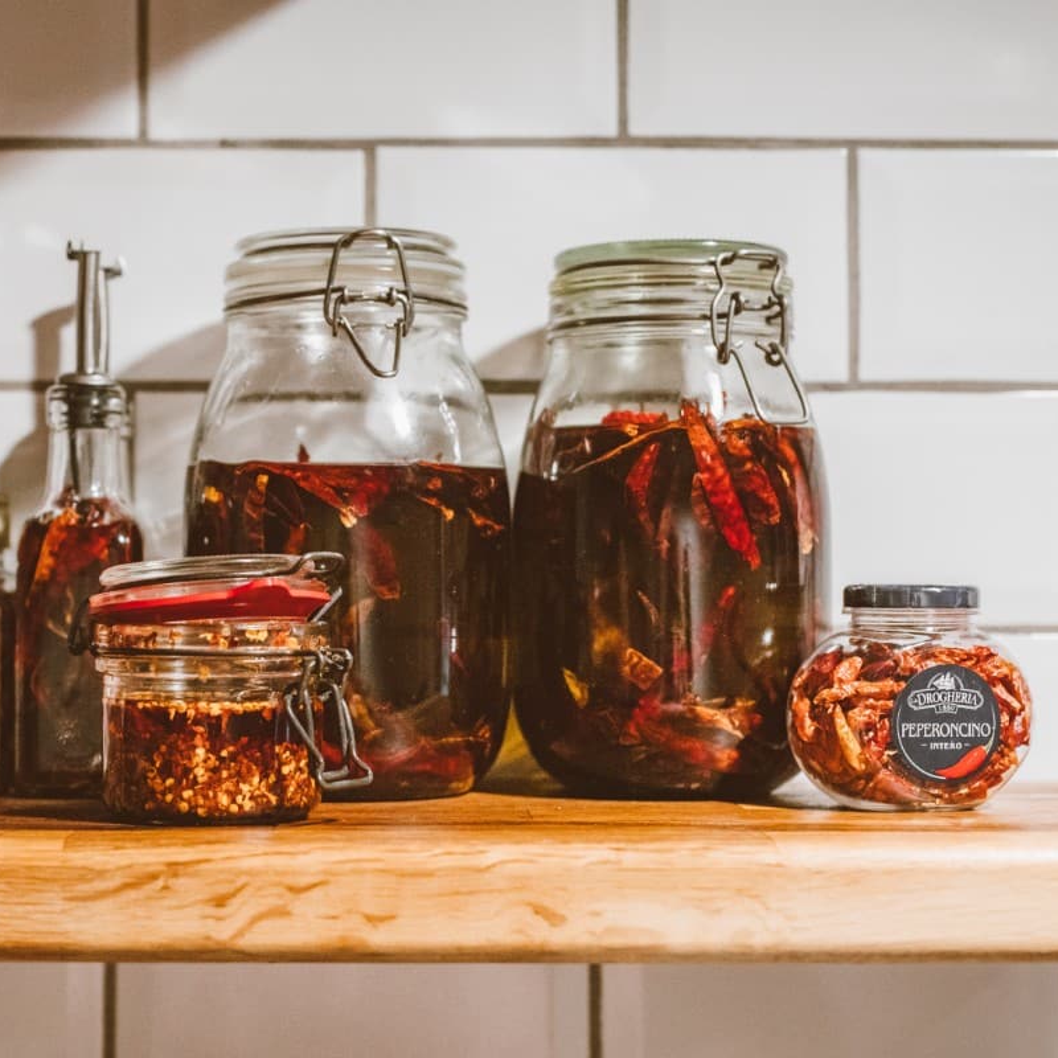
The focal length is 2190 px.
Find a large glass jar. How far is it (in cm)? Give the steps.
Pixel: (368, 482)
Endpoints: (300, 233), (454, 790)
Apparent span = sqrt((454 - 300)^2 + (790 - 233)^2) = 578 px
True span ≈ 21.6 cm
Distance from the camera = focal length * true span / apparent span = 2190 * 21.6 / 578 = 81.8 cm
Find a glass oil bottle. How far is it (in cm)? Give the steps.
Pixel: (69, 558)
Endpoints: (50, 792), (98, 254)
Apparent span = sqrt((98 - 50)^2 + (792 - 254)^2) = 540 px
True span ≈ 20.6 cm
Distance from the camera = focal length * true span / apparent span = 2190 * 20.6 / 540 = 83.5 cm
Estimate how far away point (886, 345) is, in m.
0.924
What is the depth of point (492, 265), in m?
0.923
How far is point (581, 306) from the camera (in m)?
0.847
